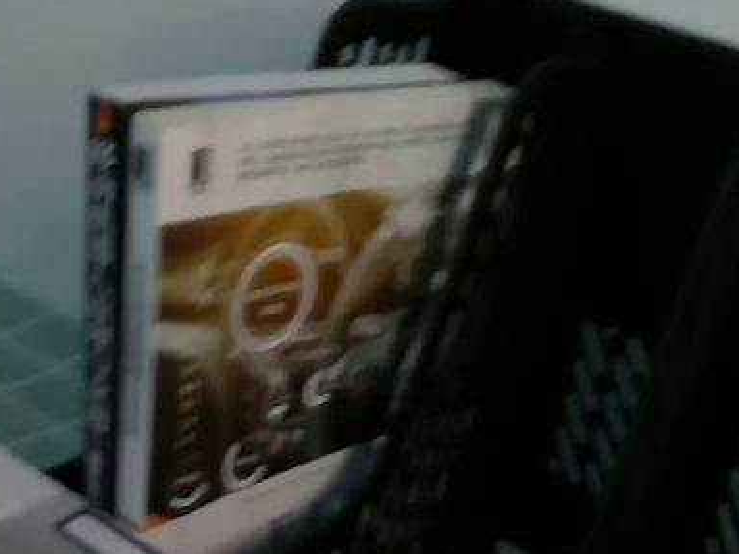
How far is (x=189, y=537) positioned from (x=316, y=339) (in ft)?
0.259

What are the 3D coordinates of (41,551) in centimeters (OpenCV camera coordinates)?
(-9.8, 8.3, 35.2)

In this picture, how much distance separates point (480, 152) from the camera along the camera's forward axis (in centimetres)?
44.1

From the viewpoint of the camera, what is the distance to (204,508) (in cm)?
38.7

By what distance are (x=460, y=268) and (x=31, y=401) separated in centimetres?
30.0

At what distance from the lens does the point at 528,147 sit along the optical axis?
43.5 cm

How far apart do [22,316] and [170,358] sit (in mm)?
393

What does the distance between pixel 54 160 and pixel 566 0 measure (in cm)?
35.7

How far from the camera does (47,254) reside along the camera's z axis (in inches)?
28.64

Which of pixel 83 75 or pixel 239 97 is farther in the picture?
pixel 83 75

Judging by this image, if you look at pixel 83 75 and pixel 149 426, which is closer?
pixel 149 426

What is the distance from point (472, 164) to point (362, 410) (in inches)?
4.01

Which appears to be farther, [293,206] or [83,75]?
[83,75]

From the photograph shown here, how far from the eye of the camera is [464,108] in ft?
1.396

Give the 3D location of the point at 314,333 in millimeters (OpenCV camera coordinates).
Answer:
(-19, 20, 401)

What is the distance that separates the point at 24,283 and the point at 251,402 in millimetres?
398

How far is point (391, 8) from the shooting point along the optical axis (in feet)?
1.540

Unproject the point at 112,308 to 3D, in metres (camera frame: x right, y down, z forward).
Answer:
(-0.076, 0.010, 0.348)

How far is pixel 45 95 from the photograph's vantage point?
27.02 inches

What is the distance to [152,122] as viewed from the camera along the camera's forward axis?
32.5 centimetres

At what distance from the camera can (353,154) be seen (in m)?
0.389
